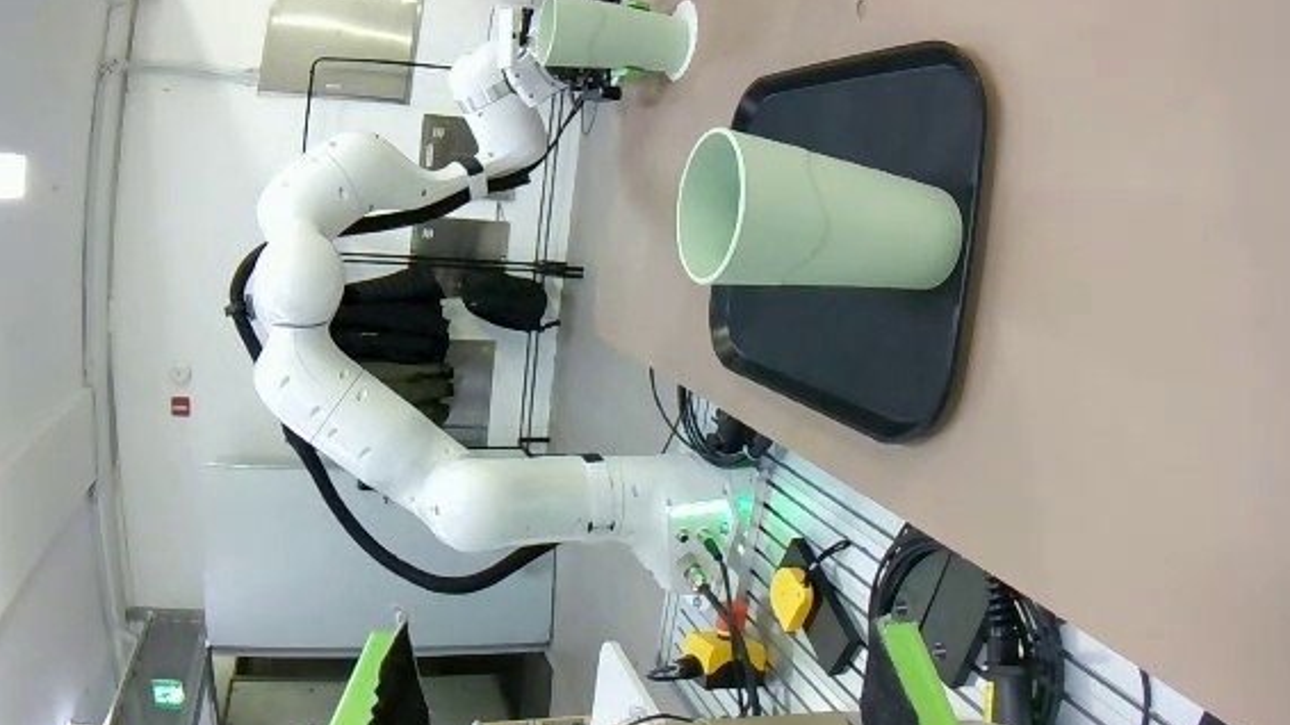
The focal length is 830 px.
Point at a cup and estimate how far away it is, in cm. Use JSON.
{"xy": [771, 215], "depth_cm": 41.5}
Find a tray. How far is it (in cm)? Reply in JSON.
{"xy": [862, 354], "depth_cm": 57.4}
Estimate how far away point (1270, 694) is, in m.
0.262
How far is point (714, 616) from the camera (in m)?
1.014
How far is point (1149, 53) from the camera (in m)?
0.324
